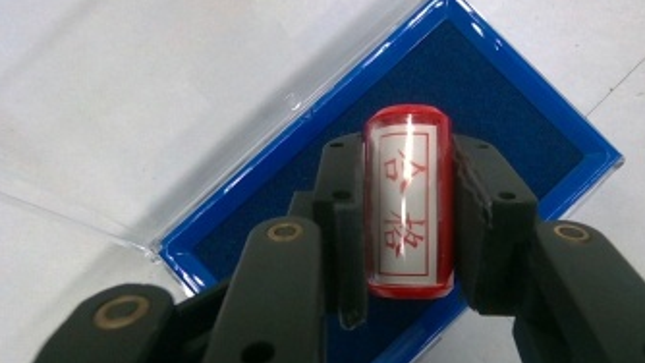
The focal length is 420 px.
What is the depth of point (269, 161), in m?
0.14
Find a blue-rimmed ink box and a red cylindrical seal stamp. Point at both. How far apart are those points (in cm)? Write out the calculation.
Blue-rimmed ink box: at (447, 64), depth ≈ 14.1 cm
Red cylindrical seal stamp: at (406, 138), depth ≈ 10.2 cm
Offset across the image ≈ 3.6 cm
Depth offset = 14.1 - 10.2 = 3.9 cm
Distance = √(offset across the image² + depth offset²) = √(3.6² + 3.9²) = 5.3 cm
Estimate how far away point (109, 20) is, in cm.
15.8
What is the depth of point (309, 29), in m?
0.16
